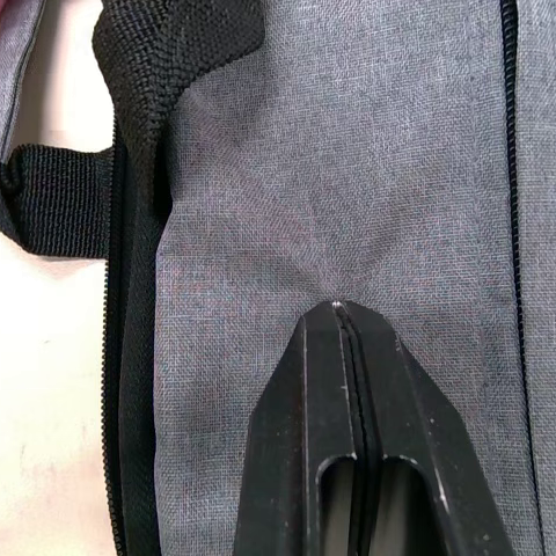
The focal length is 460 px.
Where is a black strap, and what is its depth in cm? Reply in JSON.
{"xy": [46, 199], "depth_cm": 11.4}
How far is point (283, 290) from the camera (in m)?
0.10
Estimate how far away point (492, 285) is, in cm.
9.3
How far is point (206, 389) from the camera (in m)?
0.10
